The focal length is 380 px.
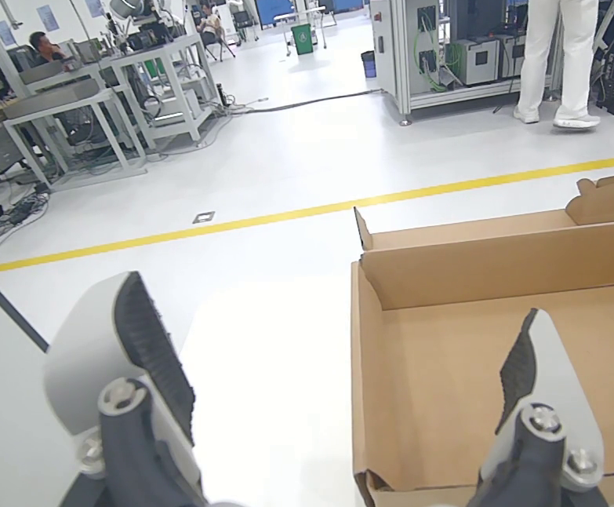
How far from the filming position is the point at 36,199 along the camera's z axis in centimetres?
329.8

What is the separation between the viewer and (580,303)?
1.110 ft

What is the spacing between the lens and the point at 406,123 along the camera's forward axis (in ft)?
9.66

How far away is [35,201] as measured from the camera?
10.745ft

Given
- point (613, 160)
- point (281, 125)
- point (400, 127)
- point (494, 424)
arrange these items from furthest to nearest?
point (281, 125) > point (400, 127) > point (613, 160) > point (494, 424)

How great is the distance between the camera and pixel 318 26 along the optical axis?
6065 millimetres

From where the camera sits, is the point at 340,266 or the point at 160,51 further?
the point at 160,51

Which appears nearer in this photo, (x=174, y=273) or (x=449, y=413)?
(x=449, y=413)

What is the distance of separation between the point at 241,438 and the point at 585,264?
1.192 feet

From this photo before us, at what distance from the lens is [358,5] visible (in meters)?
5.94

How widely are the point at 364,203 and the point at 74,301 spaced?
1618 mm

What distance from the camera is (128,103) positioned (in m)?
3.56

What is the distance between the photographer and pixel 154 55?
315.8cm

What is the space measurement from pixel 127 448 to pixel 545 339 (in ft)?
0.35

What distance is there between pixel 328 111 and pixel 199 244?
2.06m

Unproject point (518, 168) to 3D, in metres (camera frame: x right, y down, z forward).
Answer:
(1.209, -0.490, 2.101)

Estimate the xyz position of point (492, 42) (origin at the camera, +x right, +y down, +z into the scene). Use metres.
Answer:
(1.331, -1.514, 2.696)

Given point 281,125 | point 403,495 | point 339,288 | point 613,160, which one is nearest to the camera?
point 403,495

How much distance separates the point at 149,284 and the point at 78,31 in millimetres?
3994

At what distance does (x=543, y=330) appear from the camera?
10.0 centimetres

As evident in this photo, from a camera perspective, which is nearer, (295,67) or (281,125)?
(281,125)

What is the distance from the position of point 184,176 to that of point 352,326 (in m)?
2.99

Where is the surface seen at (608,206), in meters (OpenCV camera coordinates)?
(0.376, -0.061, 0.439)
